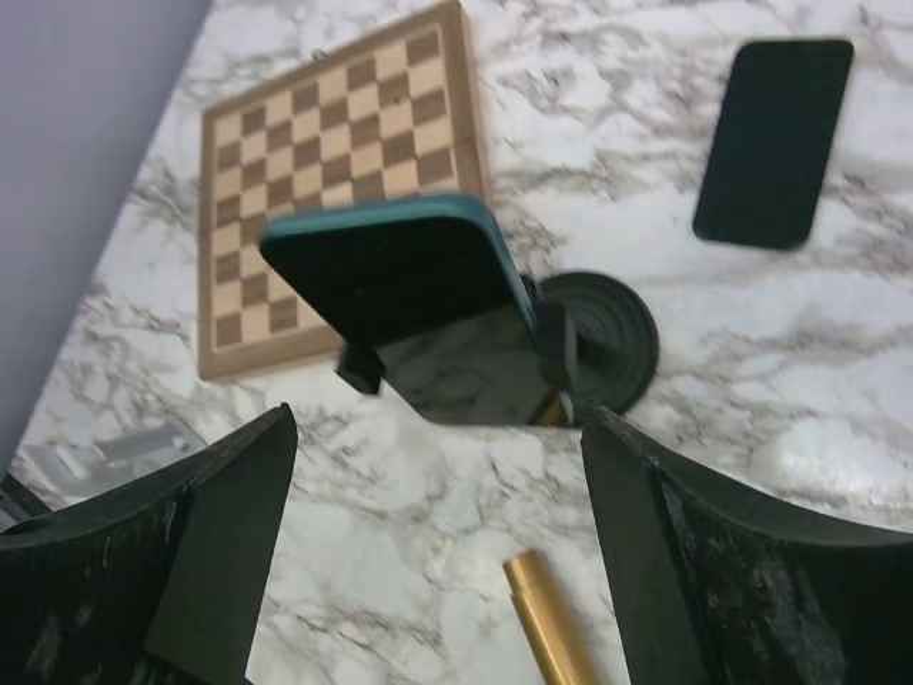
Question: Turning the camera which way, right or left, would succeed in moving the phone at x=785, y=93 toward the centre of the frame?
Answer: Right.

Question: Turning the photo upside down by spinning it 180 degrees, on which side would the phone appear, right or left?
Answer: Left.

